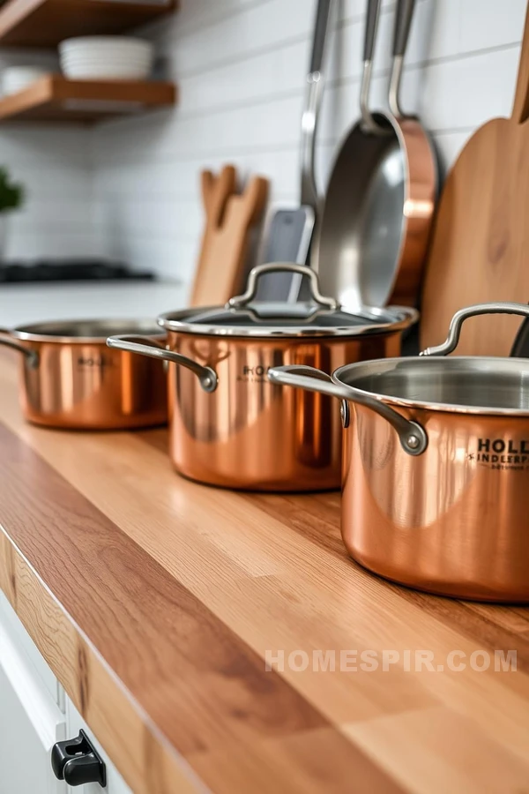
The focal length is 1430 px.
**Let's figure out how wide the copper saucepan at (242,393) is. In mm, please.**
175 millimetres

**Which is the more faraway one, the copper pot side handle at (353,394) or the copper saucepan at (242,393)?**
the copper saucepan

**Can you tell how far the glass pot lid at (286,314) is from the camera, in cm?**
125.3 centimetres

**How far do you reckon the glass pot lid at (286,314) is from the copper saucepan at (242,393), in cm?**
12.4 centimetres

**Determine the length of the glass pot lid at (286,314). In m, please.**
0.221 metres

